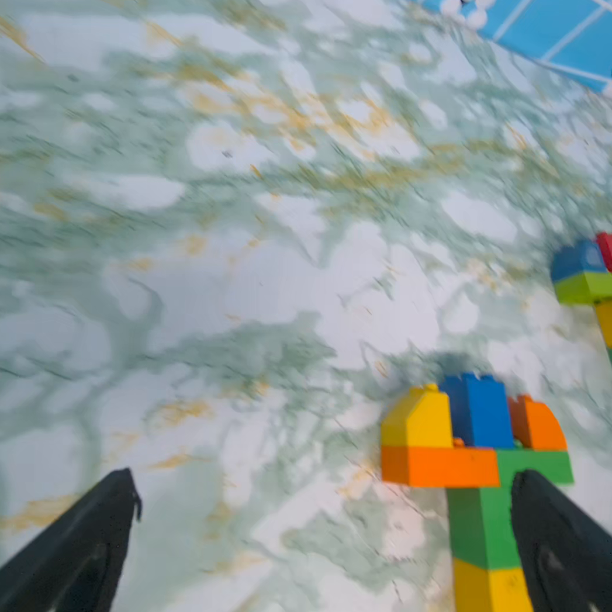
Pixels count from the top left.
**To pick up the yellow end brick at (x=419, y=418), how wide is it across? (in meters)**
0.039

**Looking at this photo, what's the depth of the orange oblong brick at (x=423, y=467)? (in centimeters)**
22.8

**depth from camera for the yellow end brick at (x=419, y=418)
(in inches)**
9.3

